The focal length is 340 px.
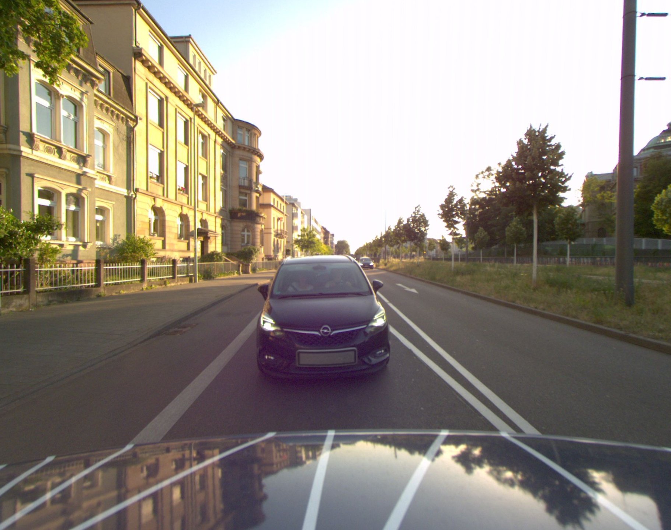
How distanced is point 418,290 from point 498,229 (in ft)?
207

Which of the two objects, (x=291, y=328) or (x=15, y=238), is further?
(x=15, y=238)

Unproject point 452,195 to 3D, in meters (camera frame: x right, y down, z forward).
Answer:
(7.65, -4.56, 21.98)

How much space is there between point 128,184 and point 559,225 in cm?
3534

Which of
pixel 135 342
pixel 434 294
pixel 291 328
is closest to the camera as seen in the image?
pixel 291 328

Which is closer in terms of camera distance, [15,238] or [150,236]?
[15,238]

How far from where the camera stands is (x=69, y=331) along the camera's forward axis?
746cm

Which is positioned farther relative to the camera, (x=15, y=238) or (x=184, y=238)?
(x=184, y=238)

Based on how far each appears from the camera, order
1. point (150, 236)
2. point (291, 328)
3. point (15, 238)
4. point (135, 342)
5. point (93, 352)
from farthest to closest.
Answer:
point (150, 236) → point (15, 238) → point (135, 342) → point (93, 352) → point (291, 328)

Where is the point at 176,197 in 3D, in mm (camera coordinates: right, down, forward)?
(-11632, -4924, 24337)

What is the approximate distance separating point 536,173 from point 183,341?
12187 millimetres

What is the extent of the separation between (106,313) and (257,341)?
305 inches

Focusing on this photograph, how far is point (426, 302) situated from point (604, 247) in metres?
49.6

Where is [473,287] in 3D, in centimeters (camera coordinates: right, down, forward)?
(575, 95, 1406)

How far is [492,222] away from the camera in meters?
70.8

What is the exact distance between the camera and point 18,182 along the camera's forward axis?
11.3 meters

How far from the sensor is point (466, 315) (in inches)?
361

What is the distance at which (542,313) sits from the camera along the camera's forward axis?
8364 mm

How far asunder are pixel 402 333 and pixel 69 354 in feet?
20.9

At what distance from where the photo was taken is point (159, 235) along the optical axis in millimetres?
22671

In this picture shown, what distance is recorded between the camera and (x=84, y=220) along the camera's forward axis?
559 inches

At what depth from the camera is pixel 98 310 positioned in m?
9.89

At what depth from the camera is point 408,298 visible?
42.6ft
